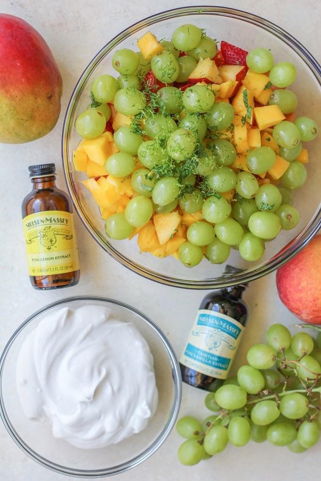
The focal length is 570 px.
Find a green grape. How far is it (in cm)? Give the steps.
Position in the image: (181, 144)
Edges: (175, 160), (186, 128)
Span in pixels = sqrt((186 - 175)^2 + (160 - 128)^2) = 34 px
Actual span ≈ 2.3 cm
Depth = focal length * actual span / span in pixels = 570 * 2.3 / 34 = 38.6 cm
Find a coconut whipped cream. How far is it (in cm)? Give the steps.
Position in the image: (87, 376)
Edges: (36, 328), (144, 428)
Span in pixels = sqrt((144 - 36)^2 + (428 - 328)^2) = 147 px
Actual span ≈ 12.6 cm
Depth = focal length * actual span / span in pixels = 570 * 12.6 / 147 = 48.9 cm
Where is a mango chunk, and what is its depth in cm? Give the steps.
Position in the image: (97, 148)
Edges: (96, 163), (100, 135)
Span in pixels = sqrt((100 - 96)^2 + (163 - 135)^2) = 28 px
Actual span ≈ 2.2 cm
Depth = focal length * actual span / span in pixels = 570 * 2.2 / 28 = 44.8 cm
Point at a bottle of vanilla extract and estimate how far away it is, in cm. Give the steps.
Position in the image: (214, 336)
Edges: (196, 386), (238, 269)
Span in pixels = sqrt((238 - 196)^2 + (386 - 269)^2) = 124 px
Actual span ≈ 10.9 cm
Depth = focal length * actual span / span in pixels = 570 * 10.9 / 124 = 50.1 cm
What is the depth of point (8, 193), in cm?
53.1
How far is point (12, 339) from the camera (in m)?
0.517
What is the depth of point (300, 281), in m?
0.497
